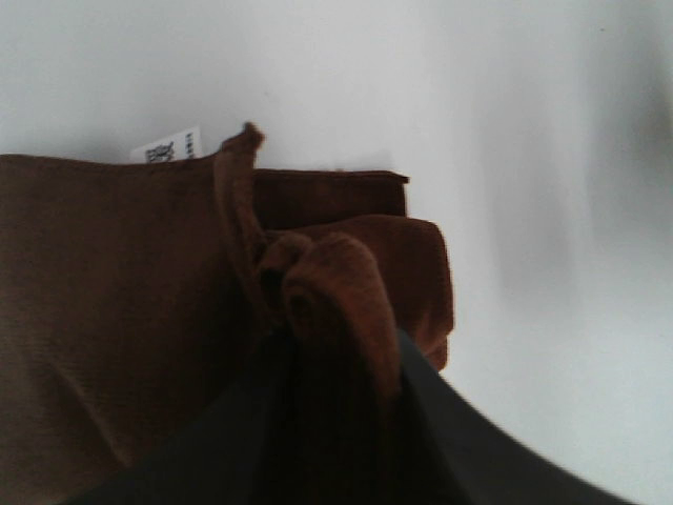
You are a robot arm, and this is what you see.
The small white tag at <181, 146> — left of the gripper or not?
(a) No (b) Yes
b
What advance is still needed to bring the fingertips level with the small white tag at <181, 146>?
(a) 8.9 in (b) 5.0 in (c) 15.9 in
b
